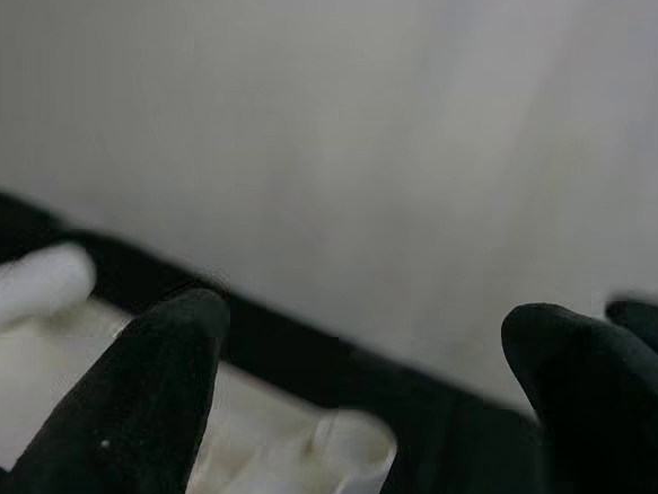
> How far does the camera sit from the surface at (637, 363)? In mm, please.
About 66 mm
> How far does the camera sit from the surface at (159, 380)? In mm, please.
About 67 mm
> How far does the camera sit from the surface at (160, 424)? In mm, please.
About 67 mm
> How far does the camera sit from the surface at (120, 437)? In mm, please.
About 59 mm
